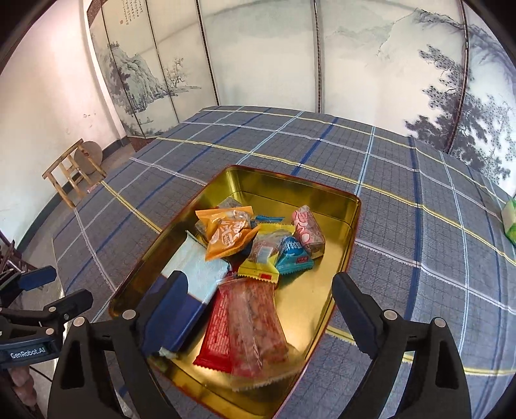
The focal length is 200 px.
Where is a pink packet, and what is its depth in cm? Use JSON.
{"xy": [308, 230], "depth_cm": 19.3}
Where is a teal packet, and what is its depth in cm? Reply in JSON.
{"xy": [292, 255], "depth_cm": 18.5}
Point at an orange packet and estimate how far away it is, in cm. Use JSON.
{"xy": [227, 235], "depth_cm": 18.0}
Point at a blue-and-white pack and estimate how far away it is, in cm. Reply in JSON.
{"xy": [193, 280], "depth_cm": 17.2}
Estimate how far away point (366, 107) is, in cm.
51.9
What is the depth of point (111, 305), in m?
0.139
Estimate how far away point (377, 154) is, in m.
0.333
